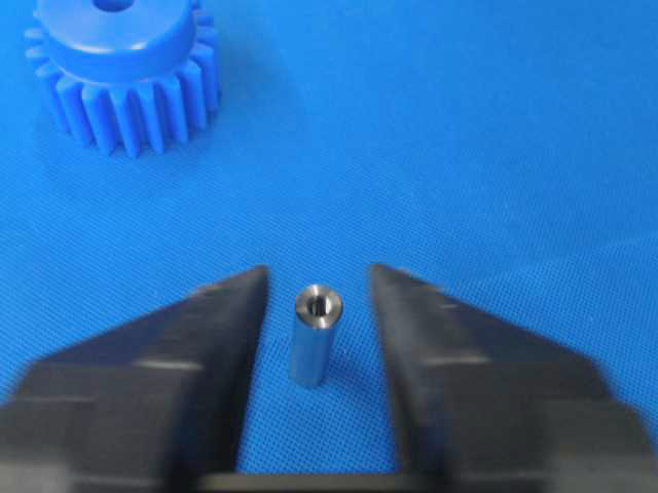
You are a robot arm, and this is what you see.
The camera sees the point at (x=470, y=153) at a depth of 25.2 centimeters.
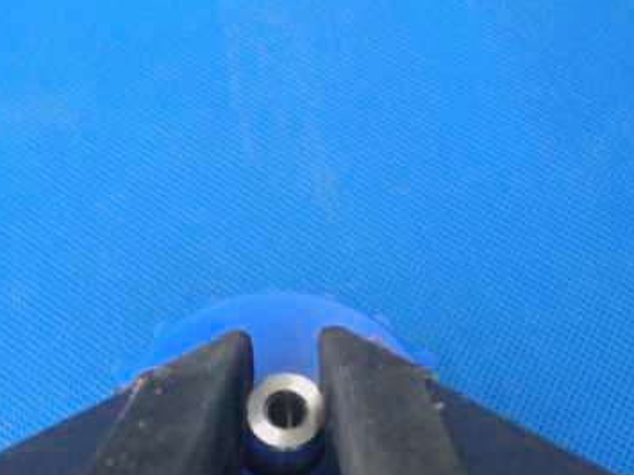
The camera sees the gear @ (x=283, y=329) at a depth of 18.2 centimeters.
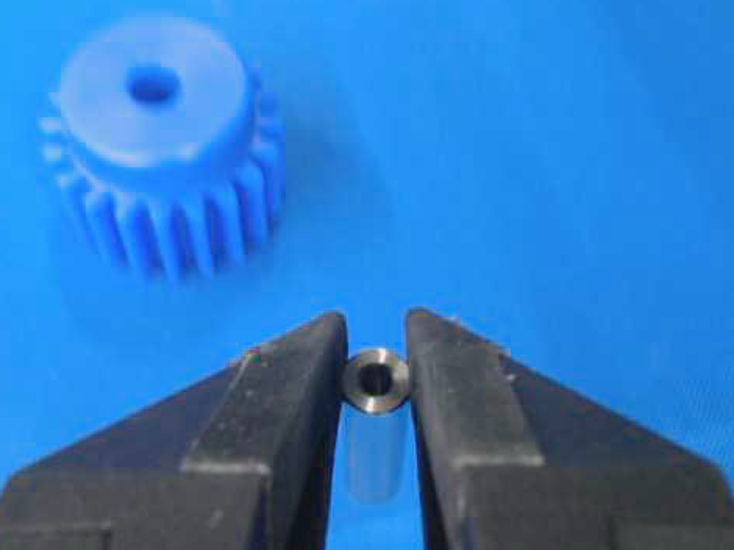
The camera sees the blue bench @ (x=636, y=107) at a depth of 32.5 centimeters.
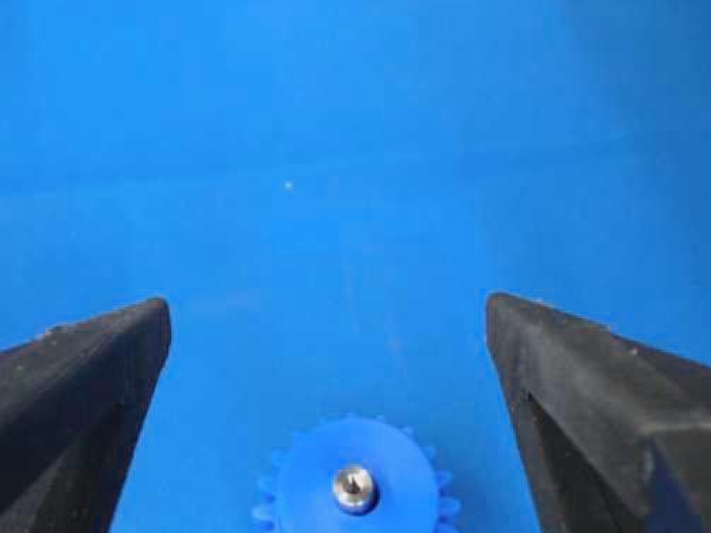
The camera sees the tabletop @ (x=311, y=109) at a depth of 41.5 centimeters.
